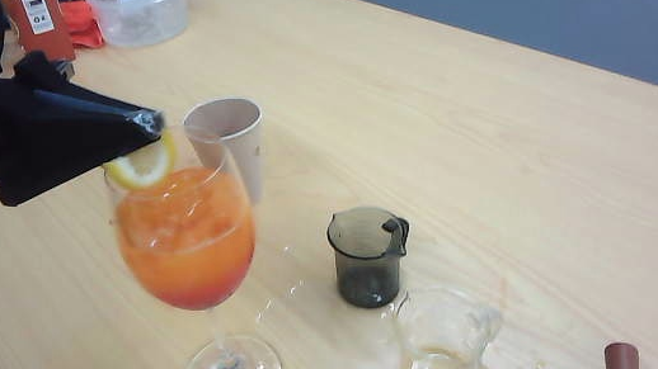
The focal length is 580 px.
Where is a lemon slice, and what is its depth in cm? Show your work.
Position in the image: (139, 170)
Endpoints: (115, 181), (174, 149)
Size in the image = √((174 − 115)² + (181 − 149)²) = 67 px
Physical size ≈ 3.6 cm
Distance from the camera = focal length × physical size / size in the image = 580 × 3.6 / 67 = 31.2 cm
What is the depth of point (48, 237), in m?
0.575
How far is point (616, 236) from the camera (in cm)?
49.0
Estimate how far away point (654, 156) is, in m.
0.565
